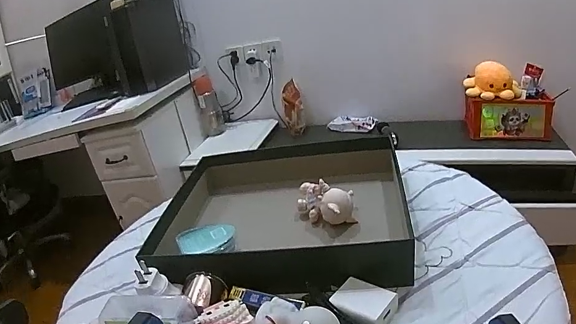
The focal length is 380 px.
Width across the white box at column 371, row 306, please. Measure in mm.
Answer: The real-world width of the white box at column 371, row 306 is close to 52 mm.
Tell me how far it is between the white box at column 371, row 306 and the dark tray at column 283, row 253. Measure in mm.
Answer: Straight-line distance, the white box at column 371, row 306 to the dark tray at column 283, row 253: 92 mm.
